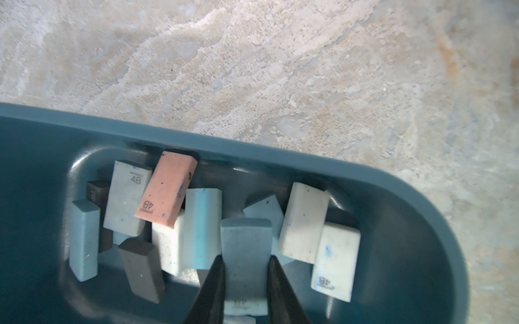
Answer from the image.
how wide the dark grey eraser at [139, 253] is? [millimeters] ~25 mm
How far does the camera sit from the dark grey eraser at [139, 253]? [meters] ~0.12 m
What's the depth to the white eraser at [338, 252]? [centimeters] ~12 cm
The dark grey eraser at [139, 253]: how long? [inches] ~2 in
